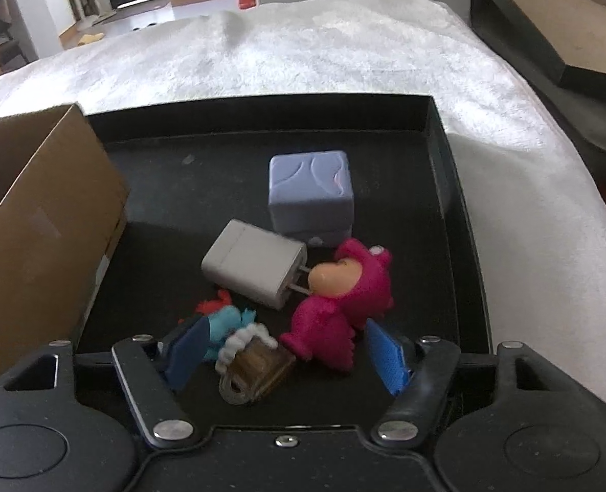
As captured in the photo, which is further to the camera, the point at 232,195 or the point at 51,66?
the point at 51,66

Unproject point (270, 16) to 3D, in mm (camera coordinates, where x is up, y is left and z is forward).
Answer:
(336, 45, 484)

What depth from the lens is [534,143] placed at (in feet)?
0.809

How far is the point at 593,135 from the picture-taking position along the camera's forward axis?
0.286 metres

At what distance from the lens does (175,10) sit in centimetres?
205.7

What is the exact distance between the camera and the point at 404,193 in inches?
8.94

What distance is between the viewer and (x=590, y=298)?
164mm

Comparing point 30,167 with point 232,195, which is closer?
point 30,167

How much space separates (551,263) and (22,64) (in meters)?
1.899

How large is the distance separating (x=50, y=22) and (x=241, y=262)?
6.337 feet

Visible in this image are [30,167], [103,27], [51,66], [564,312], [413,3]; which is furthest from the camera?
[103,27]

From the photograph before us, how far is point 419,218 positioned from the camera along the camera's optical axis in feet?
0.703

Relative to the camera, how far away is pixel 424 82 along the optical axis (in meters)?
0.316

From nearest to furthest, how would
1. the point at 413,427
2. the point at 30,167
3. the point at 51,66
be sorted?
the point at 413,427 → the point at 30,167 → the point at 51,66

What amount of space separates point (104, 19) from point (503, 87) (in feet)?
9.958

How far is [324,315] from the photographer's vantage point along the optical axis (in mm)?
157

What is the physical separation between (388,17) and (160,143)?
0.348m

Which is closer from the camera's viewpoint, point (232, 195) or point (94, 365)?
point (94, 365)

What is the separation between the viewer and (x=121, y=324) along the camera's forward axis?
0.185 meters

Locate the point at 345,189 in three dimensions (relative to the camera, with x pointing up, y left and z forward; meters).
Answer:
(0.027, -0.020, 0.179)

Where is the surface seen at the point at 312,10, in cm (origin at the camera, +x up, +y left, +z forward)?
(33.9, -1.7, 47.5)

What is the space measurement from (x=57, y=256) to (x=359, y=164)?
0.189 m

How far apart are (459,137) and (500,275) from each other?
4.82 inches
